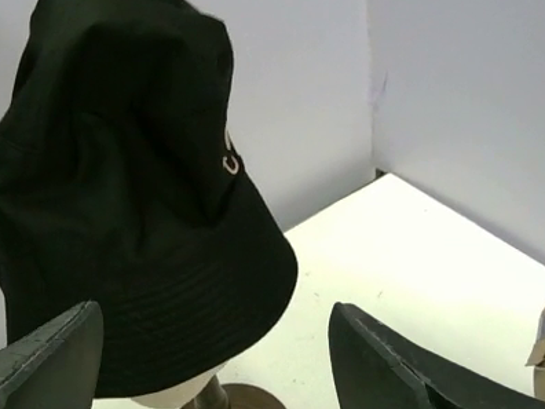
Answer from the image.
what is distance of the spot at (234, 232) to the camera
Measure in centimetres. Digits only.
31.6
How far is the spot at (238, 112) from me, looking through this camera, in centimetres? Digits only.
77.2
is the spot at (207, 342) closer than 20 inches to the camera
yes
